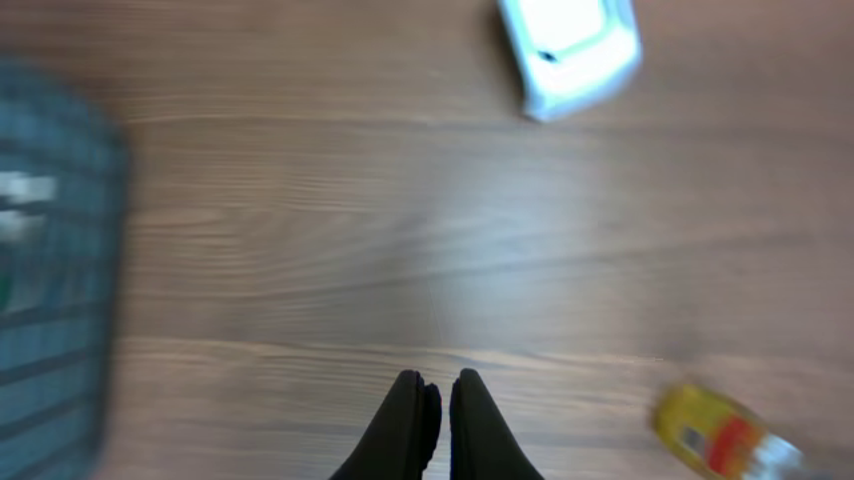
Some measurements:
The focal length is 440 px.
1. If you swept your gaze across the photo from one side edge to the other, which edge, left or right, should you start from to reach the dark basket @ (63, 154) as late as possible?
right
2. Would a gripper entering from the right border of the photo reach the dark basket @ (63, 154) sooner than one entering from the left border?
no
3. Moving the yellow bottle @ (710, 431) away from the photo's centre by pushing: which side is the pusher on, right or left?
left
